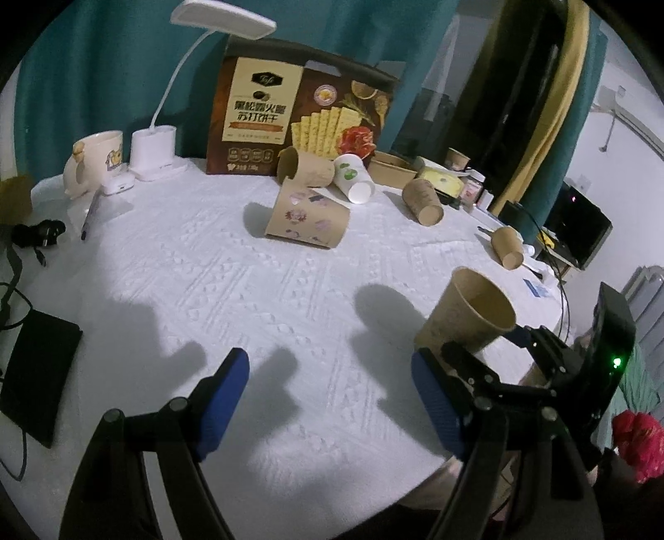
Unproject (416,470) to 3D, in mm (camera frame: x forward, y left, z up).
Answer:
(147, -67, -142)

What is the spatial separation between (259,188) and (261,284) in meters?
0.220

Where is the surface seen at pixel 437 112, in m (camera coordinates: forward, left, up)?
(1.114, -0.617, 0.965)

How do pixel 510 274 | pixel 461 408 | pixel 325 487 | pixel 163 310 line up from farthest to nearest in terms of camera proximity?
pixel 510 274 → pixel 163 310 → pixel 325 487 → pixel 461 408

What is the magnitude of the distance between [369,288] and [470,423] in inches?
8.76

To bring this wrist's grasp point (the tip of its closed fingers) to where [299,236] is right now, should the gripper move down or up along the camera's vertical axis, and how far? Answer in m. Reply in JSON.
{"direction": "up", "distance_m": 0.087}

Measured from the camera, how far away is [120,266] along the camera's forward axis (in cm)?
19.5

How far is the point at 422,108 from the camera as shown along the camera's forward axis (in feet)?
3.761

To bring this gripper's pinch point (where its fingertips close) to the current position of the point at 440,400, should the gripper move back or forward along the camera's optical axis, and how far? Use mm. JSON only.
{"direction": "back", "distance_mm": 50}

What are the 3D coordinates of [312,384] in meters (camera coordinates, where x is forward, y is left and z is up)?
(0.182, 0.012, -0.076)

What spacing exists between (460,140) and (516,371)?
1.271 meters

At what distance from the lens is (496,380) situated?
14.3cm

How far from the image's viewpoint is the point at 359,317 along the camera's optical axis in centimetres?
24.6

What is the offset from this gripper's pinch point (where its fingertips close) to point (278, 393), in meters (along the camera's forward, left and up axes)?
(0.038, 0.036, -0.044)

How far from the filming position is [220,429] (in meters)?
0.076

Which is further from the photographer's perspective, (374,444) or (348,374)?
(348,374)

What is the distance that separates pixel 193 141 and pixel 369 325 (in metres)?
0.508

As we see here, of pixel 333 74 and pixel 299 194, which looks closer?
pixel 299 194

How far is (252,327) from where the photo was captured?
0.202 meters

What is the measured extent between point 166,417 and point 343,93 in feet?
1.621

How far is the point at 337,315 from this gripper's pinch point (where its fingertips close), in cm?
11.1

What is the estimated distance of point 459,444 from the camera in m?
0.061

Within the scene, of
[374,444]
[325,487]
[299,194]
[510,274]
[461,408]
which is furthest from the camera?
[510,274]

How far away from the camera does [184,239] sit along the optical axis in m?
0.251

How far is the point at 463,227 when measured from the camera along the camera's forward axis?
1.773 feet

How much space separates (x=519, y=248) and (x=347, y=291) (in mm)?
423

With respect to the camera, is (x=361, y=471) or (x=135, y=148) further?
(x=135, y=148)
